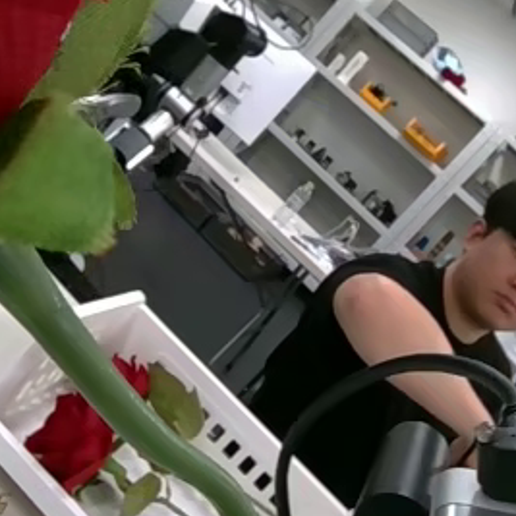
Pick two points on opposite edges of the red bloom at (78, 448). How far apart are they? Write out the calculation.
Actual size: about 6.5 cm
Edge pixels: (48, 418), (99, 468)
Size in the image = sqrt((99 - 48)^2 + (468 - 418)^2) = 71 px
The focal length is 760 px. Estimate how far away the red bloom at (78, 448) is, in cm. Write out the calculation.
Distance from the camera = focal length * actual size / size in the image = 760 * 6.5 / 71 = 69.6 cm
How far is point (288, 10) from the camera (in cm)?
616.0
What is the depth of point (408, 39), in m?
5.84
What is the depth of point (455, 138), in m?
5.82
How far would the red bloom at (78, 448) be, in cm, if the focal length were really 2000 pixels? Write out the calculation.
Distance from the camera = focal length * actual size / size in the image = 2000 * 6.5 / 71 = 183.1 cm
